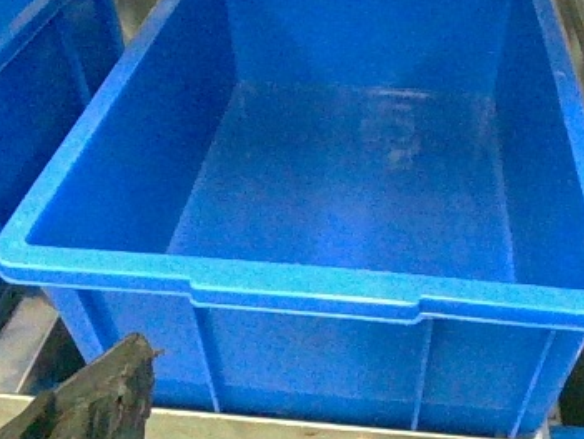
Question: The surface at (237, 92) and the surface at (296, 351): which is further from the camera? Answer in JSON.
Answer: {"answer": "surface at (237, 92)"}

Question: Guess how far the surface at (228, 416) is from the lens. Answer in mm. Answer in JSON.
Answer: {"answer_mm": 422}

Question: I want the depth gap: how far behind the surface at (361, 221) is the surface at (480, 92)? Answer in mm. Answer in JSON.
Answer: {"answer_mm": 153}

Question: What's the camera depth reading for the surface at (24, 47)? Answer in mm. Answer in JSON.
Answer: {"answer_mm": 573}

